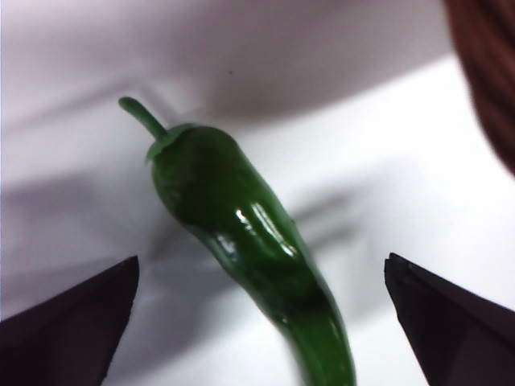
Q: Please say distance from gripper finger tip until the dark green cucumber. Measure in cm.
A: 2.2 cm
